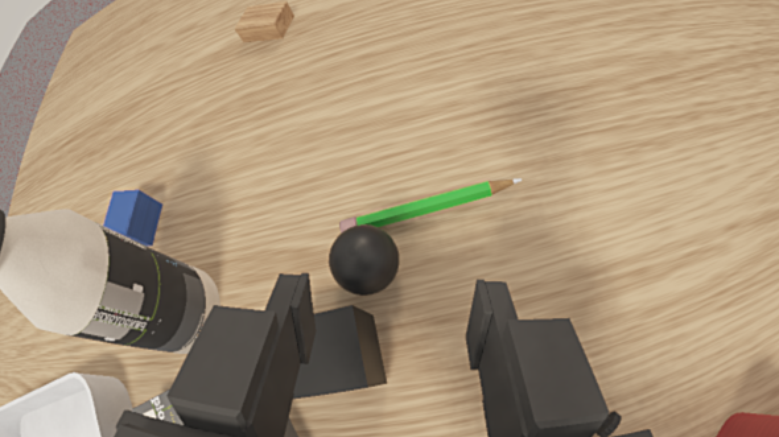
For a straight-on approach to the block at <342, 354>, shift the end effector 2.2 cm to the left and 5.3 cm down.
Measured against the claw, the surface at <742, 82> lies right.
The block at <134, 215> lies roughly 21.7 cm from the fingertips.
Ignoring sideways offset, the block at <342, 354> is ahead of the fingertips along the tool axis by 2.7 cm.
